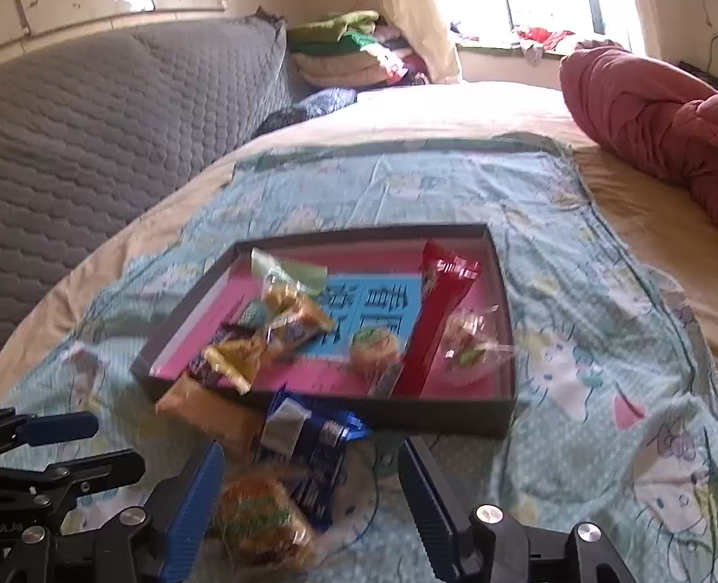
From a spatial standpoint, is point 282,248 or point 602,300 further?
point 282,248

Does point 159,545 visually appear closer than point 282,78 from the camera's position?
Yes

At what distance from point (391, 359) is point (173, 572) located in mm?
195

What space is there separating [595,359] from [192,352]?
355mm

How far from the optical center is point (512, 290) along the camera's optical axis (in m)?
0.312

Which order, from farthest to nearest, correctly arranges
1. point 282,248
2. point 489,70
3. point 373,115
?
point 489,70, point 373,115, point 282,248

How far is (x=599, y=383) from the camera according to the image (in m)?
0.219

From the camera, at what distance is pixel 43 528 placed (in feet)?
0.147

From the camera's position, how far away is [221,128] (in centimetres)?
105.9

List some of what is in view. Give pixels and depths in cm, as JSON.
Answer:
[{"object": "tall red packet", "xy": [435, 316], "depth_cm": 21.0}, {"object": "crumpled blue foil biscuit packet", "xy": [311, 457], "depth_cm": 17.9}]

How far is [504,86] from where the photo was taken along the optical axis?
128.7 cm

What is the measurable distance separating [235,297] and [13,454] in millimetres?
308

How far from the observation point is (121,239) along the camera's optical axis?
601 mm

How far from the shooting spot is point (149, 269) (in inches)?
18.71

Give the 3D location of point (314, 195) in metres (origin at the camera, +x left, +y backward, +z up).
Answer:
(0.069, -0.577, 0.159)

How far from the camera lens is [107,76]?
0.649 metres

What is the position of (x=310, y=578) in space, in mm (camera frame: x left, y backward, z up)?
(21, -143, -148)

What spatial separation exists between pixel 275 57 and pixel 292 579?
182.2 centimetres
